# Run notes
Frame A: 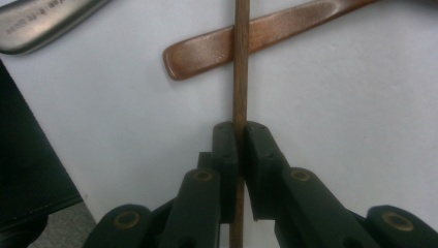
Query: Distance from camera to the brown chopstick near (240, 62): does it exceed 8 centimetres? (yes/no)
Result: yes
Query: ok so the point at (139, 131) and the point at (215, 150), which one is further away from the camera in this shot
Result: the point at (139, 131)
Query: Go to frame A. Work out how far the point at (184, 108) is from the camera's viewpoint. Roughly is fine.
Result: 11 centimetres
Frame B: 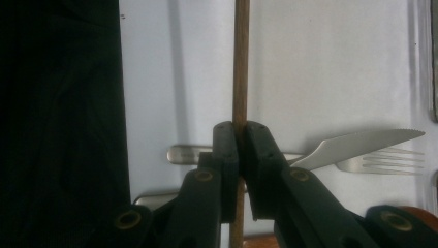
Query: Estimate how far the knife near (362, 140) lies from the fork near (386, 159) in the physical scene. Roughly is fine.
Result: 5 centimetres
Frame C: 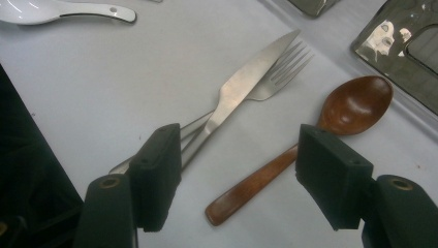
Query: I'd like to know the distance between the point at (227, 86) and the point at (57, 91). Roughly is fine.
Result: 15 centimetres
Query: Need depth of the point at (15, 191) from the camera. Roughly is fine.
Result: 21 centimetres
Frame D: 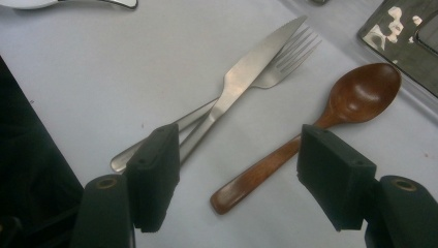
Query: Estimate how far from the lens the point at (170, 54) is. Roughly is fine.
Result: 20 centimetres
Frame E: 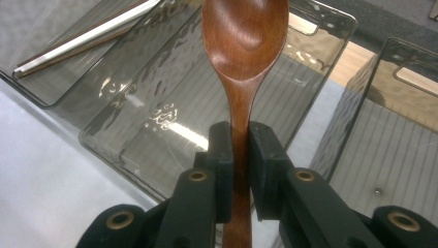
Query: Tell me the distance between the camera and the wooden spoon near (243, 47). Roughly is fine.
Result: 9 centimetres
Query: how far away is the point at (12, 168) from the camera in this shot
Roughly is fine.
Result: 25 centimetres
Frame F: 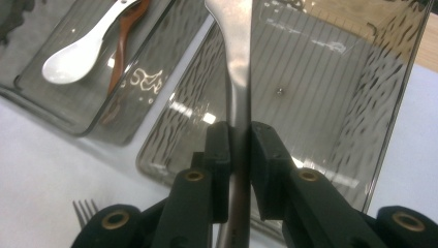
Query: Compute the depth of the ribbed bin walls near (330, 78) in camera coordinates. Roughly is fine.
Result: 25 centimetres
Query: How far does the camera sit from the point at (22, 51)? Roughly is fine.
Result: 25 centimetres
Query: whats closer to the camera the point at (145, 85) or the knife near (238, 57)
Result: the knife near (238, 57)
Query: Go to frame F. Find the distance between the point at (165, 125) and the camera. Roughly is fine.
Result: 17 centimetres
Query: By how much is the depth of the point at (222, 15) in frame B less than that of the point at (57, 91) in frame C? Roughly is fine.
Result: 4 centimetres
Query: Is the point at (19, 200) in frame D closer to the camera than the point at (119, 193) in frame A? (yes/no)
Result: no
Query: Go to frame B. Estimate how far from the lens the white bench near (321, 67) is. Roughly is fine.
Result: 18 centimetres
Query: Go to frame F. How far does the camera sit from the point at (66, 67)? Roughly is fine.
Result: 23 centimetres
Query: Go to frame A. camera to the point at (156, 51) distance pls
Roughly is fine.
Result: 10 centimetres
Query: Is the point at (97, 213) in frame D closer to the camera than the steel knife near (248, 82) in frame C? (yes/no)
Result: yes
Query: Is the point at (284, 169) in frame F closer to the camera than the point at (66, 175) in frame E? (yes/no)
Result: yes
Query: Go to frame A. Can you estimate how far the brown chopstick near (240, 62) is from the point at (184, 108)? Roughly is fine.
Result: 3 centimetres
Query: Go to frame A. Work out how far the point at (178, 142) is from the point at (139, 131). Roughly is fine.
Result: 2 centimetres
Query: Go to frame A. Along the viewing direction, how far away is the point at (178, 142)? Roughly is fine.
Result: 11 centimetres
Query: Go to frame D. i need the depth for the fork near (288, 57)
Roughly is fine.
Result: 20 centimetres
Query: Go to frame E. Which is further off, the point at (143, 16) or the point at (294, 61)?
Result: the point at (294, 61)
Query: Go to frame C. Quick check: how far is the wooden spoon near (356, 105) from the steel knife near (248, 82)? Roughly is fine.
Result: 9 centimetres
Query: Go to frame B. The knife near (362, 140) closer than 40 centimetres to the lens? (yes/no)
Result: yes
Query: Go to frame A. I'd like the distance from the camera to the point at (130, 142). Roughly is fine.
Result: 11 centimetres
